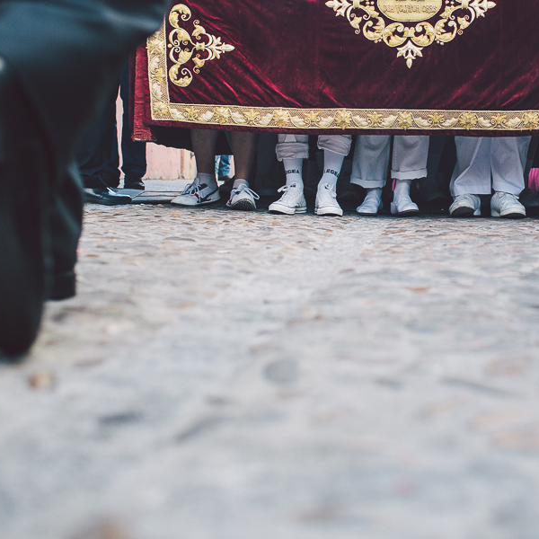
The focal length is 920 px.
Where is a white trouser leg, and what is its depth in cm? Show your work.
Position in the image: (508, 163)
Opposite edges: (508, 192), (510, 136)
Size in the image = √((510 − 508)² + (192 − 136)²) = 56 px
Real size ≈ 15.3 cm
Depth = focal length × real size ÷ size in the image = 920 × 15.3 ÷ 56 = 251.4 cm
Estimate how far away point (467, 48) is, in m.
2.38
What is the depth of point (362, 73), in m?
2.42
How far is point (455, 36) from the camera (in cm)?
238.4
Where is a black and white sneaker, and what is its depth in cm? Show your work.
Position in the image: (197, 194)
Opposite edges: (170, 201), (217, 190)
Size in the image = √((217 − 170)² + (201 − 190)²) = 48 px
Real size ≈ 14.1 cm
Depth = focal length × real size ÷ size in the image = 920 × 14.1 ÷ 48 = 270.2 cm
